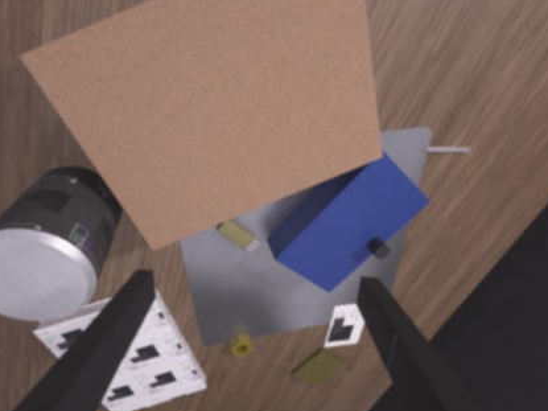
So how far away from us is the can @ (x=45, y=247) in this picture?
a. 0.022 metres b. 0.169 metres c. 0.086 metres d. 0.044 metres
b

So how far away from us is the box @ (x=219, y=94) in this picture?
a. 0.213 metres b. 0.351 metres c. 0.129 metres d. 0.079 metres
a

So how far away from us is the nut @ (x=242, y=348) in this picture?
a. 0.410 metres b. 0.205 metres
a

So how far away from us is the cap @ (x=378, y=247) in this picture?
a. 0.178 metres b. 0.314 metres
b

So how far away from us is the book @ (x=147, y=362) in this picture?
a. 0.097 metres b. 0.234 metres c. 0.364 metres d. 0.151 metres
c

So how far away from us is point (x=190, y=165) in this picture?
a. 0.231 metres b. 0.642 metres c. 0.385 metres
a

